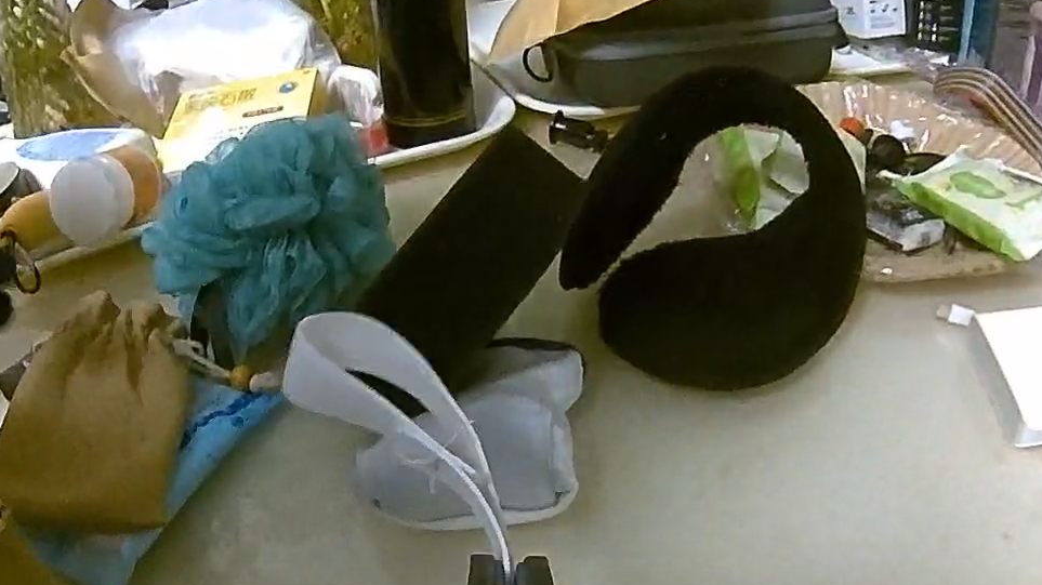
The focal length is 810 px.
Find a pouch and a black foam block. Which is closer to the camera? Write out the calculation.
Pouch: at (97, 421), depth ≈ 32.4 cm
Black foam block: at (476, 258), depth ≈ 27.8 cm
Depths: 27.8 < 32.4
Answer: black foam block
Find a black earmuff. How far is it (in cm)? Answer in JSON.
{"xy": [736, 248], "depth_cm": 40.8}
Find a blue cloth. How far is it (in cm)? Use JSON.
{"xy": [195, 453], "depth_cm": 33.1}
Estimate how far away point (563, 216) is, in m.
0.288
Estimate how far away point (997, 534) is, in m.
0.284
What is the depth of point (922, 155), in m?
0.481
